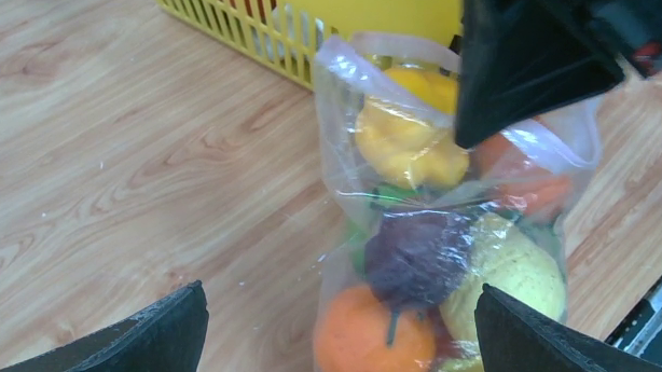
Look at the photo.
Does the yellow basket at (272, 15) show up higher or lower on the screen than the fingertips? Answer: higher
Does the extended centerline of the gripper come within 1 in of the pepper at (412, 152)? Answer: no
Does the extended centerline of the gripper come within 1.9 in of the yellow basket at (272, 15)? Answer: no
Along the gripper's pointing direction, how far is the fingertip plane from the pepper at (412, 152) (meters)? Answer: 0.130 m
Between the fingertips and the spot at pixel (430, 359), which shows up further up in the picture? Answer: the fingertips
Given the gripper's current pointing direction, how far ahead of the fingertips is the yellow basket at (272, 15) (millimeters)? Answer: 313 mm
